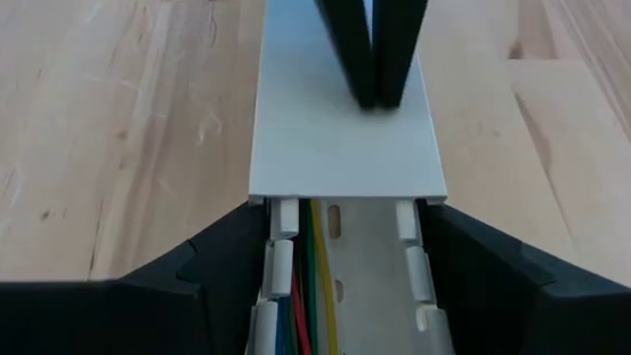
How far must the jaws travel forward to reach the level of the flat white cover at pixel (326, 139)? Roughly 0.007 m.
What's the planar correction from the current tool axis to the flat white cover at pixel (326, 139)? 0.004 m to the left, then 0.022 m up.
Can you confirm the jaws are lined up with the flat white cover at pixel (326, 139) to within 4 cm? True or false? True.
